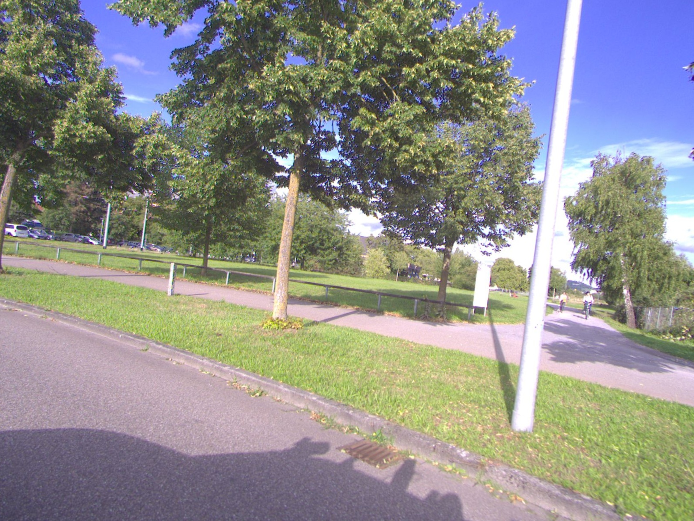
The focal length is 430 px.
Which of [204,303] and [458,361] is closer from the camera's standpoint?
[458,361]

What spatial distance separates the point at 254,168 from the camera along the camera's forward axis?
9.19 metres

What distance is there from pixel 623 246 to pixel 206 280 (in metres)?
26.0

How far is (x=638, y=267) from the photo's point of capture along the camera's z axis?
28530 millimetres

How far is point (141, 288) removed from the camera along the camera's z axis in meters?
13.5

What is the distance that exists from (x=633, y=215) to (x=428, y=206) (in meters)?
20.5

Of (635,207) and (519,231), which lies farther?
(635,207)

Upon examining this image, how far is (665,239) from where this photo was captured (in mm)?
27468

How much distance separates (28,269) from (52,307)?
29.6 ft

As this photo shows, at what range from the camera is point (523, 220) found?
1442 centimetres

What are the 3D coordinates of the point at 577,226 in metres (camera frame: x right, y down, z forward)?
(15.57, -2.22, 28.35)

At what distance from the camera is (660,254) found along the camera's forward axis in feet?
91.4

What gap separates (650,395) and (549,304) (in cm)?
398

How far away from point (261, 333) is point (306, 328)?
1454 millimetres

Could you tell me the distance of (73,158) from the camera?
41.0 feet

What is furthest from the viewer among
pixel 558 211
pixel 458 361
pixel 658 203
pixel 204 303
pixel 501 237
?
pixel 658 203

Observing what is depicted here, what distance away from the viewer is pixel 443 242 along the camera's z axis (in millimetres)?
14218

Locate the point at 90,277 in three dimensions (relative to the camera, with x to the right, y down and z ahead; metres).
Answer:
(-8.96, 0.58, 15.36)

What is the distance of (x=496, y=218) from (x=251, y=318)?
8.24m

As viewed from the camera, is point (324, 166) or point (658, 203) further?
point (658, 203)

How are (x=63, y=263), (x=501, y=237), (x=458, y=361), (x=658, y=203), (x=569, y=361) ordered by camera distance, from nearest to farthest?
(x=458, y=361) → (x=569, y=361) → (x=501, y=237) → (x=63, y=263) → (x=658, y=203)

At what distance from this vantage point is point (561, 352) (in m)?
10.1

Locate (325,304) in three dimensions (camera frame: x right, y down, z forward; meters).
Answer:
(-0.74, 1.50, 15.21)
